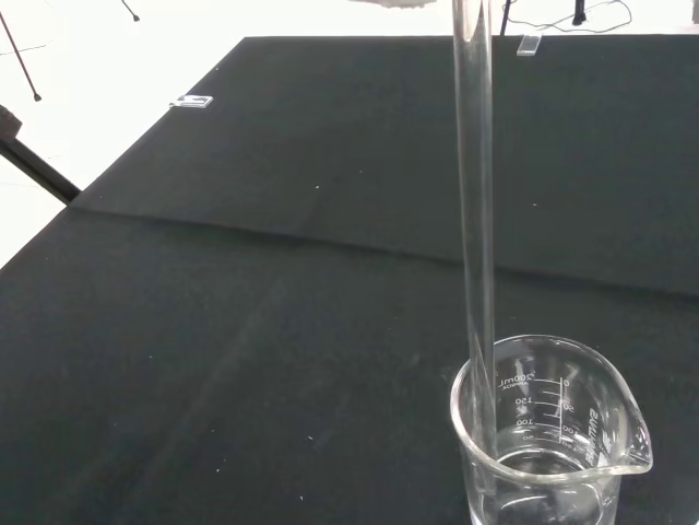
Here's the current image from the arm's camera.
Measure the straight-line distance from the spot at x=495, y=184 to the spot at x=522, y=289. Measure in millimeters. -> 117 millimeters
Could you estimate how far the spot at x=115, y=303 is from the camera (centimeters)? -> 50.2 centimeters
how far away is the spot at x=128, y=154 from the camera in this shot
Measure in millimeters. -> 663 millimeters
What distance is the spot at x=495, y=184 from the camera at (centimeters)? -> 52.5 centimeters
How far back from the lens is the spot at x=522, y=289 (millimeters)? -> 439 millimeters
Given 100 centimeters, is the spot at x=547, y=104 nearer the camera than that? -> yes
